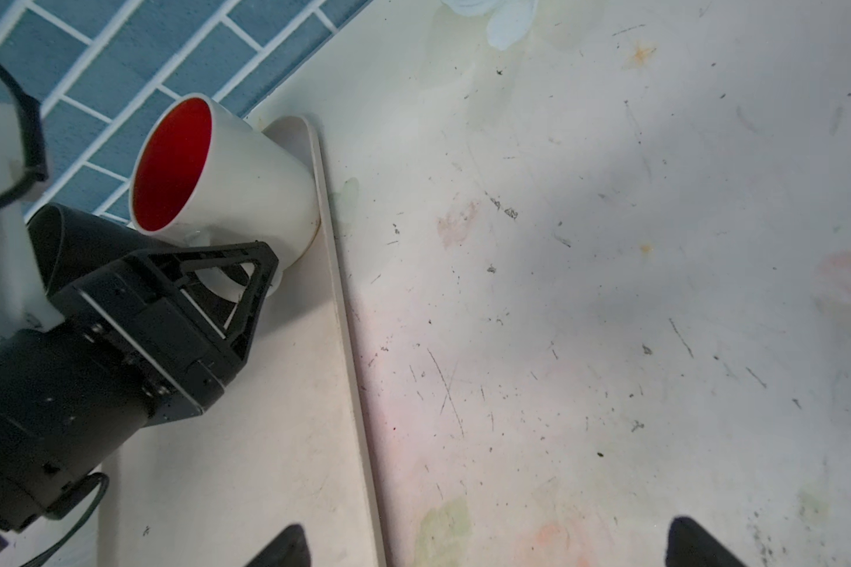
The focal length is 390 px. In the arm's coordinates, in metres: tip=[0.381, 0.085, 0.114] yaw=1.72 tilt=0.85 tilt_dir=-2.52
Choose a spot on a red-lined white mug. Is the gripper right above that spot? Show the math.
Red-lined white mug: pixel (219, 189)
Going straight down, the gripper lands at: (581, 489)
Offset right in the picture ≈ -0.170 m
Offset up in the picture ≈ 0.146 m
Picture right, in the arm's axes = (cos(yaw), sin(yaw)) = (cos(1.72), sin(1.72)) = (-0.149, 0.989)
Picture up, in the arm's axes = (-sin(yaw), cos(yaw)) = (-0.989, -0.149)
Move = offset right * picture right + offset up * picture up = -0.170 * (-0.149, 0.989) + 0.146 * (-0.989, -0.149) = (-0.119, -0.190) m
New position = tip + move = (0.381, 0.085) + (-0.119, -0.190) = (0.262, -0.105) m
Distance to move = sqrt((-0.119)^2 + (-0.190)^2) = 0.224 m
Lined up (within 0.02 m)? 0.224 >= 0.02, so no
